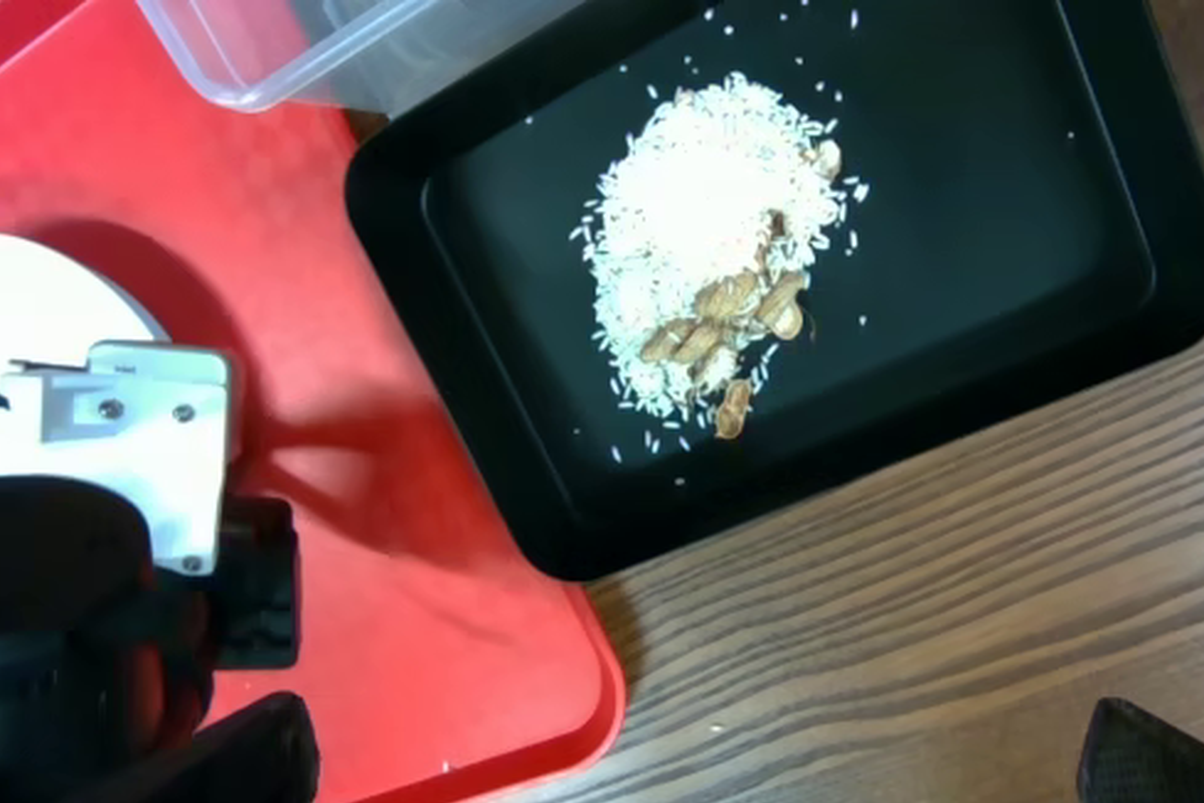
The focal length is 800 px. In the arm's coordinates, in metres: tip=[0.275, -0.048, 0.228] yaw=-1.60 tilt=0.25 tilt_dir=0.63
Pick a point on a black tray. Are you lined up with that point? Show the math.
Black tray: at (1040, 269)
Going straight down, the gripper lands at: (789, 397)
Error right in the image ≈ 0.090 m
Error up in the image ≈ 0.051 m
Image right, in the arm's axes = (cos(yaw), sin(yaw)) = (cos(-1.60), sin(-1.60)) = (-0.029, -1.000)
Image up, in the arm's axes = (-sin(yaw), cos(yaw)) = (1.000, -0.029)
Move = error right × image right + error up × image up = 0.090 × (-0.029, -1.000) + 0.051 × (1.000, -0.029) = (0.048, -0.091) m
New position = tip + move = (0.275, -0.048) + (0.048, -0.091) = (0.323, -0.139) m
Length of the move = √(0.048² + (-0.091)²) = 0.103 m
Lined up (within 0.02 m)? 0.103 ≥ 0.02, so no
